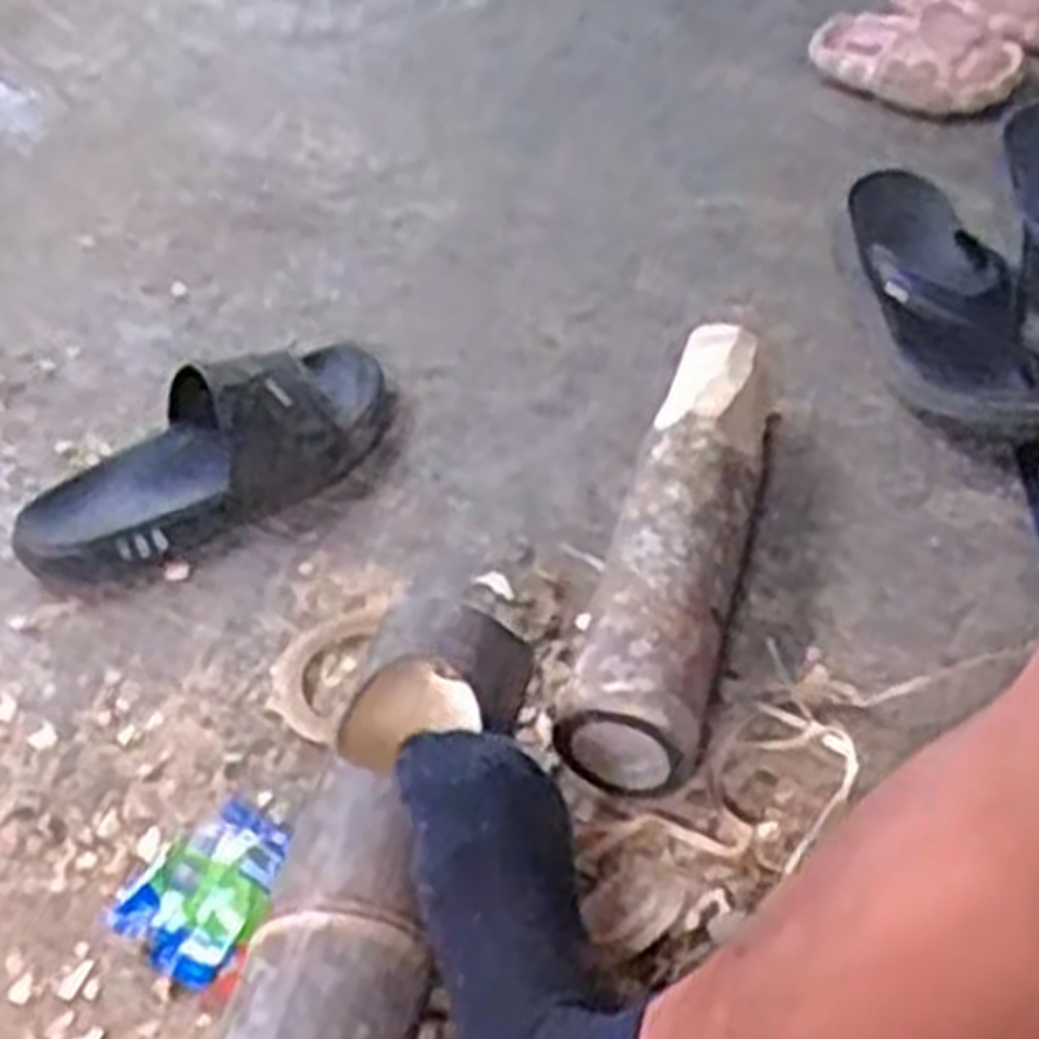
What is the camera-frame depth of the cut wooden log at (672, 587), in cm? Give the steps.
Edge pixels: (725, 321), (611, 794)
Actual size parallel to the image plane ≈ 29.0 cm
Apparent size = √((725 - 611)² + (794 - 321)²) = 487 px
Focal length ≈ 1570 px
Depth = focal length × actual size / apparent size = 1570 × 29.0 / 487 = 93.5 cm
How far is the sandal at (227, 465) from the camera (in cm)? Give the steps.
Edge pixels: (15, 550), (381, 364)
Actual size parallel to the image plane ≈ 26.6 cm
Apparent size = √((381 - 15)² + (550 - 364)²) = 411 px
Depth = focal length × actual size / apparent size = 1570 × 26.6 / 411 = 101.6 cm
